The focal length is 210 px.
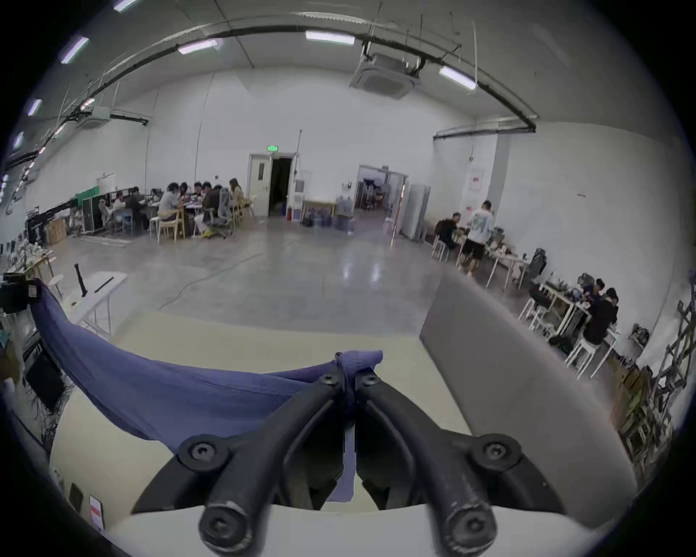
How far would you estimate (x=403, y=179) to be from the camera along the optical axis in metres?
6.279

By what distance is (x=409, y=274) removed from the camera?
11.937 ft

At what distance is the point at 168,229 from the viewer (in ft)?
11.433

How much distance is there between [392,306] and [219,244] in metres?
3.348

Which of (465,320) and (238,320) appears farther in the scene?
(238,320)

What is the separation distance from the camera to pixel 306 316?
2060mm

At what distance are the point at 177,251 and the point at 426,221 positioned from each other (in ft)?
22.576

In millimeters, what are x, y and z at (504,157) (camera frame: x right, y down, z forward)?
(5354, -4169, 4907)

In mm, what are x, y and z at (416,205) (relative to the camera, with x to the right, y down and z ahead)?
(2120, -2252, 5896)

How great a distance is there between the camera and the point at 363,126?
17.333ft

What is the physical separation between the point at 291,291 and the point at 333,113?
5.761m

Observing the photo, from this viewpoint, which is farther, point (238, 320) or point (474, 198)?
point (474, 198)

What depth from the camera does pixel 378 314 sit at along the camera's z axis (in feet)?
7.657

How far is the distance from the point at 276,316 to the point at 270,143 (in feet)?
18.604

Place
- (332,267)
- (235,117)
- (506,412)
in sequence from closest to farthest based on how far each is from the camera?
(506,412), (332,267), (235,117)

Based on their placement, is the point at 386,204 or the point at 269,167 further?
the point at 386,204

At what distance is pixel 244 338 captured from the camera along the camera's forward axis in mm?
990

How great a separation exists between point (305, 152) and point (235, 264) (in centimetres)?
445.9

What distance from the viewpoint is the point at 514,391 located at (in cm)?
48.7

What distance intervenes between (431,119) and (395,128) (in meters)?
1.465

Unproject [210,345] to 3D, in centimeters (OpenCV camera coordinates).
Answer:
(-71.7, 34.6, 88.0)

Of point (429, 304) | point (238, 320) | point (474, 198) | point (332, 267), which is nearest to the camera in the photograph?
point (238, 320)

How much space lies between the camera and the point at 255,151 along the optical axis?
5092 mm
